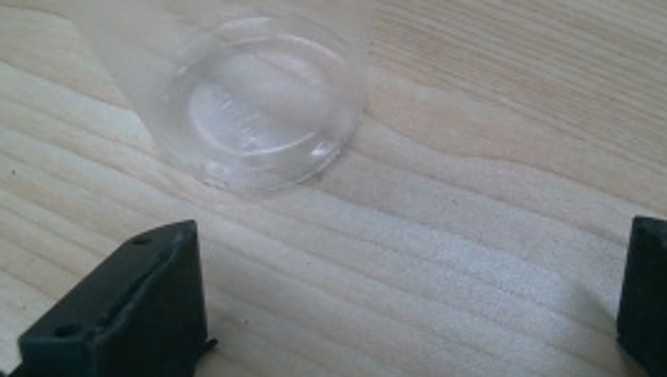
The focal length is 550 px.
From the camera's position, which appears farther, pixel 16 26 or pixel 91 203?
pixel 16 26

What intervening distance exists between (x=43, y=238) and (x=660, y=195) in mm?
130

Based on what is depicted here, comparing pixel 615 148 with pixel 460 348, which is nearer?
pixel 460 348

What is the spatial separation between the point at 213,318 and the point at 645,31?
0.419 ft

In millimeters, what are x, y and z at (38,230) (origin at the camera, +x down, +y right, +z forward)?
(9, -61, 116)

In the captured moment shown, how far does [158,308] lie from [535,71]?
0.343 feet

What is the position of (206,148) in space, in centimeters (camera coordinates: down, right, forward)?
(-0.9, -2.8, 12.1)

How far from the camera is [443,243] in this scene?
10.9 cm

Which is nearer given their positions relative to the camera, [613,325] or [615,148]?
[613,325]

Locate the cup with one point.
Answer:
(261, 98)

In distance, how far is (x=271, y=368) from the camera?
9.8 centimetres

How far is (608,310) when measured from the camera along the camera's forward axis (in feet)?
0.328

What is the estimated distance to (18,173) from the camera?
0.124 m

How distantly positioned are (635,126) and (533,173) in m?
0.029

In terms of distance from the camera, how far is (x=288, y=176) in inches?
4.68

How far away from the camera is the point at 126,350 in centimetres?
6.3

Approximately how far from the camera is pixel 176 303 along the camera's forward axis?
0.078m

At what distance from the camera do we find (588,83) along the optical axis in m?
0.130
